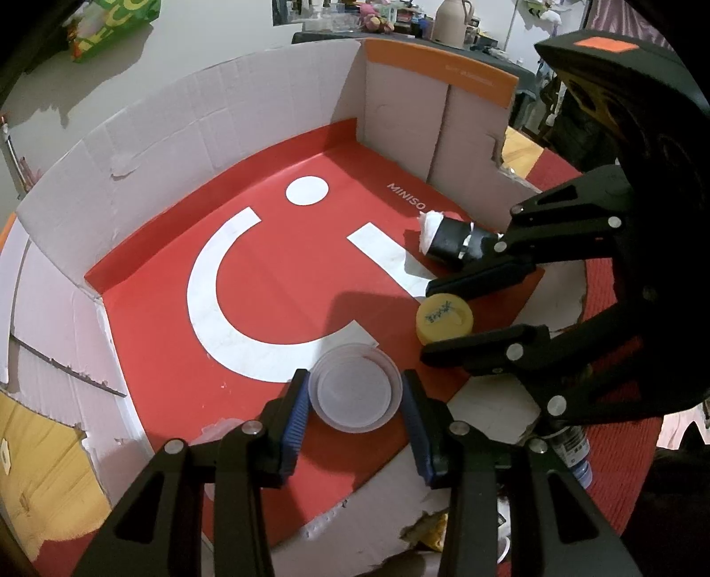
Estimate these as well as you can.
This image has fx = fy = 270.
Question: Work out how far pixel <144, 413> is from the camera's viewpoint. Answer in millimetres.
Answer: 113

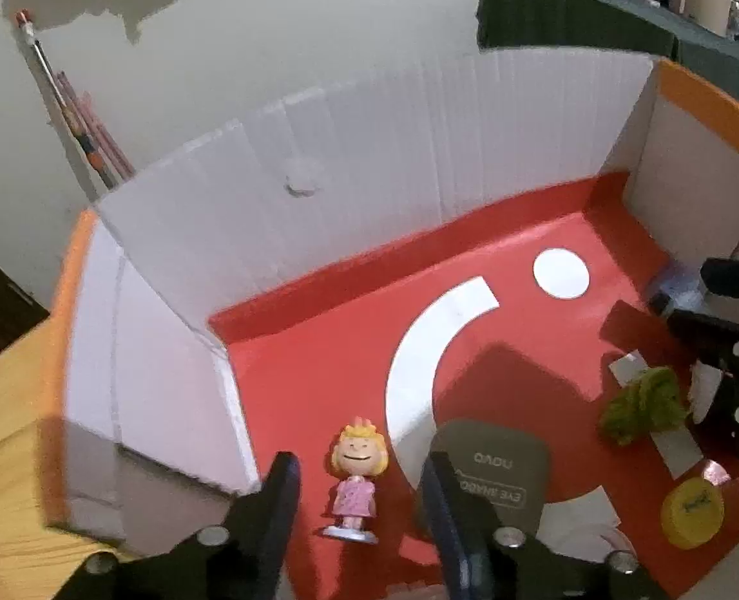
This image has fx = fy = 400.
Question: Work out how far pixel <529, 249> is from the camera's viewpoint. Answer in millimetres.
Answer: 208

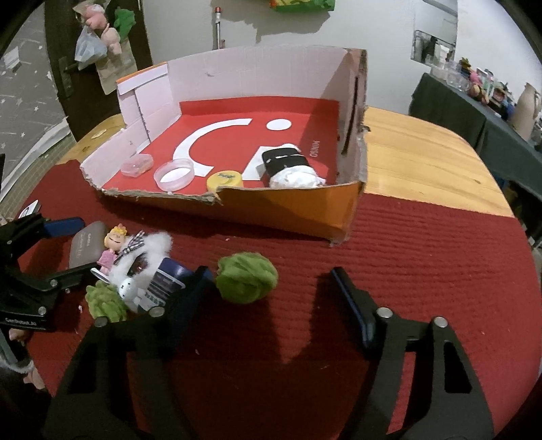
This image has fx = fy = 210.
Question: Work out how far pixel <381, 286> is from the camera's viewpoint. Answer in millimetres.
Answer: 117

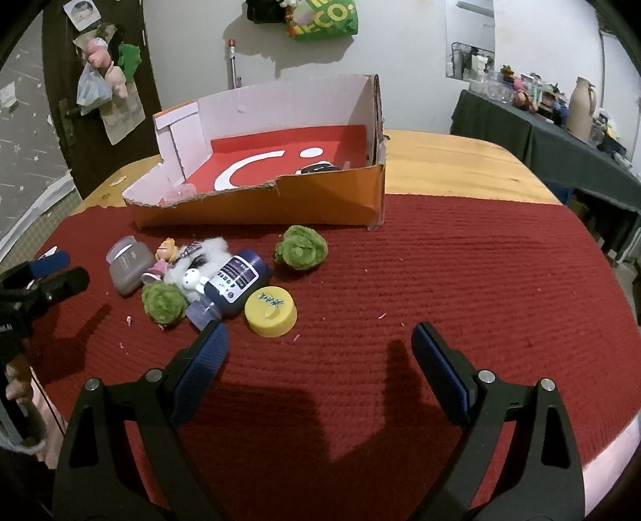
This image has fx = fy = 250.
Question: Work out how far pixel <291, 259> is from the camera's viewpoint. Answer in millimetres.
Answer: 151

